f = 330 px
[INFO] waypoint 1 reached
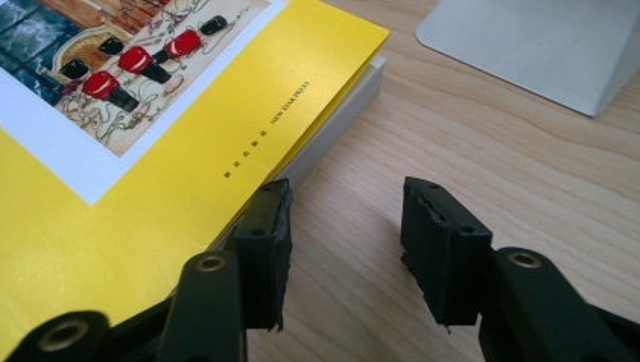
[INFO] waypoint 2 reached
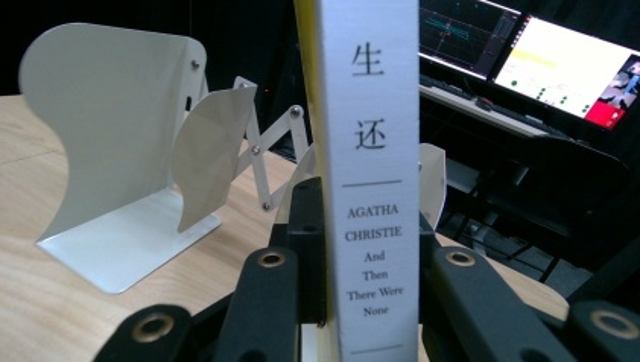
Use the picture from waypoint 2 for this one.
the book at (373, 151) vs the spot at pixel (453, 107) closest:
the book at (373, 151)
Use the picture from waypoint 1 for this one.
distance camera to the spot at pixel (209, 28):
122mm
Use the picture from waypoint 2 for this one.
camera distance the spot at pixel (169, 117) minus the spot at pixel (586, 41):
-1255mm
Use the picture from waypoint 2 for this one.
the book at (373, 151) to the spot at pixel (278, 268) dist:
31mm
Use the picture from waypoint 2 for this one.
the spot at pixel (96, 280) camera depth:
252mm
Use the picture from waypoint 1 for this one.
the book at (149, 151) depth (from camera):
103mm
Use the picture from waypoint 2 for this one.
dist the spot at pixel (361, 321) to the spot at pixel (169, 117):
327mm
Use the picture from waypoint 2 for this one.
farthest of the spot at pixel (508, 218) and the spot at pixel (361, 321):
the spot at pixel (508, 218)
